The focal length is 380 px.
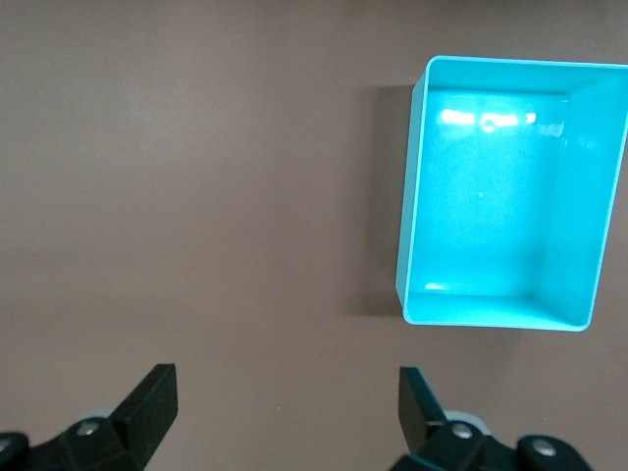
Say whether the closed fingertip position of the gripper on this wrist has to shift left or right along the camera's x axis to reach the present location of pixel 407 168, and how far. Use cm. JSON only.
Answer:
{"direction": "right", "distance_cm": 13.7}

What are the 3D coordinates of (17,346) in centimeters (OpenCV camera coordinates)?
(-47.7, 17.5, 59.9)

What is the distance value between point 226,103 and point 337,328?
370mm

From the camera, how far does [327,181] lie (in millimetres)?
549

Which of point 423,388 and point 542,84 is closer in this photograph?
point 423,388

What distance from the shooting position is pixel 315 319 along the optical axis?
588 millimetres

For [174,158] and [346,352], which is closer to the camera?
[174,158]

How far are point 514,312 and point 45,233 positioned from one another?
68.8 centimetres

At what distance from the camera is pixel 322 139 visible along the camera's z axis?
21.21 inches

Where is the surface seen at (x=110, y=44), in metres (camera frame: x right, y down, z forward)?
(-0.283, -0.265, 0.517)

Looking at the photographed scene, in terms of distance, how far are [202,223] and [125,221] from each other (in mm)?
116

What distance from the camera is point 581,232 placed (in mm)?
495

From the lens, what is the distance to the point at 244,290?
0.580m

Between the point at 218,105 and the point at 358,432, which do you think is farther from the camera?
the point at 358,432

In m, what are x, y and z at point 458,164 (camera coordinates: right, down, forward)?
(0.204, -0.104, 0.542)

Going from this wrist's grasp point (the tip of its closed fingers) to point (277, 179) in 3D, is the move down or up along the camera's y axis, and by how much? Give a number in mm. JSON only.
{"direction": "up", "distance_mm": 143}

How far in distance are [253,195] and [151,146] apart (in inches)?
6.34

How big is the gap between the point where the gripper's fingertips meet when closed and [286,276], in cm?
41.3

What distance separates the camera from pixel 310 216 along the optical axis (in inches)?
21.99

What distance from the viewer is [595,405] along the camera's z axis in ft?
2.007

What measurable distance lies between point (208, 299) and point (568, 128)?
577 mm

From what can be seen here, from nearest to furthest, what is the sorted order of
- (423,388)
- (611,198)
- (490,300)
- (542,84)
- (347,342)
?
(423,388)
(611,198)
(542,84)
(490,300)
(347,342)

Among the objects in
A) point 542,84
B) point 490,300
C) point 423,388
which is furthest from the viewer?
point 490,300

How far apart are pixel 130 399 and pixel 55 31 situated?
59.4 cm

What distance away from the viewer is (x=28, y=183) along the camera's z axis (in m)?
0.552

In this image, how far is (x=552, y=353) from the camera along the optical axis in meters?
0.596

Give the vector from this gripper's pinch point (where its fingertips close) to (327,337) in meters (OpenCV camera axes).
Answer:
(0.028, 0.096, 0.429)
